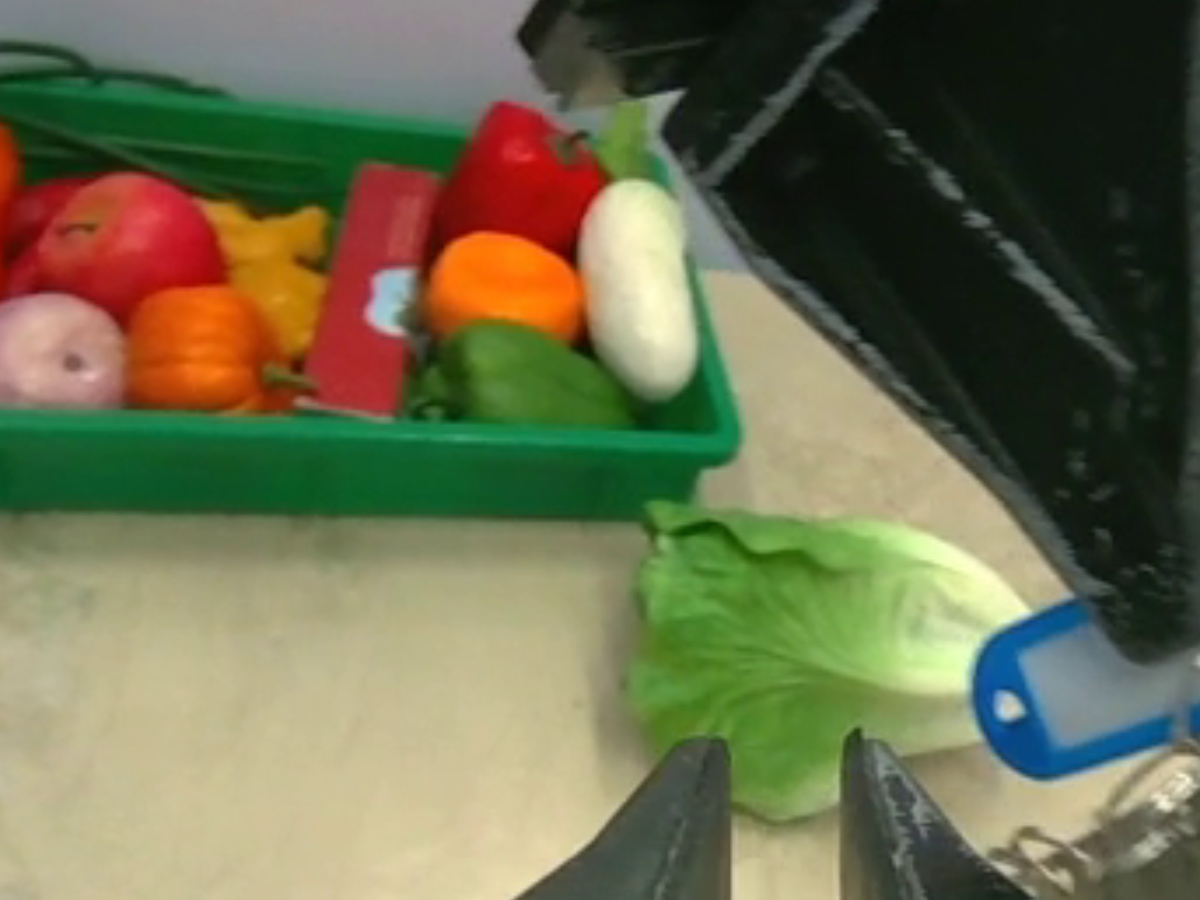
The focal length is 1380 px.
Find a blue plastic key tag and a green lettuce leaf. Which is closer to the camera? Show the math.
Blue plastic key tag: at (1065, 709), depth ≈ 18.2 cm
Green lettuce leaf: at (792, 632), depth ≈ 53.7 cm
Compare the depths: 18.2 < 53.7
Closer to the camera: blue plastic key tag
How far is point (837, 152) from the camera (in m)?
0.16
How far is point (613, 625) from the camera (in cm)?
61.6
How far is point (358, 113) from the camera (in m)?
0.71
